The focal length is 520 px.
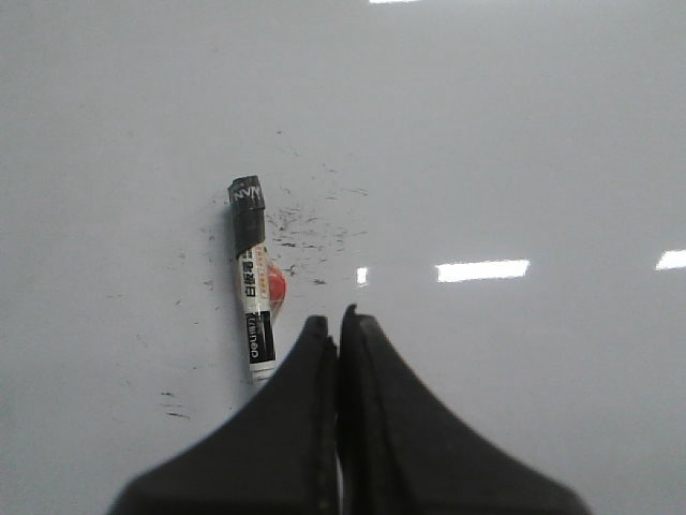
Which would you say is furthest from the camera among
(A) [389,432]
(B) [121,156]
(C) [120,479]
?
(B) [121,156]

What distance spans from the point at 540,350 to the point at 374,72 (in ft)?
0.681

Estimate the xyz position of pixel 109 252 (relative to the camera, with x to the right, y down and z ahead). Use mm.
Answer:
(-143, 12, 323)

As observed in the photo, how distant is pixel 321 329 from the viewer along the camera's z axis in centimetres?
11.6

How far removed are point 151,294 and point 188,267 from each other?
27mm

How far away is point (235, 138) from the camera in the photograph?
33.8cm

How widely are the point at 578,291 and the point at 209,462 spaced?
0.319 meters

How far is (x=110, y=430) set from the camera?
0.308 metres

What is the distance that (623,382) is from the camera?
32.8 centimetres

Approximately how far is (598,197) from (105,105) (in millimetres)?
323

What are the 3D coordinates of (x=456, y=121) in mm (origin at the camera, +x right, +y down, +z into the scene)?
(74, -74, 348)

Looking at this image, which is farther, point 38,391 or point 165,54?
point 165,54

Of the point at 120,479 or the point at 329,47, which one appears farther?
the point at 329,47

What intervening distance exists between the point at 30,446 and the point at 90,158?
17.3cm

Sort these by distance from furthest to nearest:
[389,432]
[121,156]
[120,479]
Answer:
[121,156] > [120,479] > [389,432]

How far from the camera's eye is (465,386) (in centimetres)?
32.4

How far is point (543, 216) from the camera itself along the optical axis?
0.342m

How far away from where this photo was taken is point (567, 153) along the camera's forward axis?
34.9 centimetres

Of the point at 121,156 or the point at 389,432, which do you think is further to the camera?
the point at 121,156

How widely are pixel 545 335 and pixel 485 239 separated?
7.0cm

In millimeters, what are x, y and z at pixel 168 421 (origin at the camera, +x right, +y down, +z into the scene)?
(-103, 110, 311)

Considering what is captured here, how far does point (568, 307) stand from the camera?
33.4 centimetres

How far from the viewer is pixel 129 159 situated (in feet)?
1.091
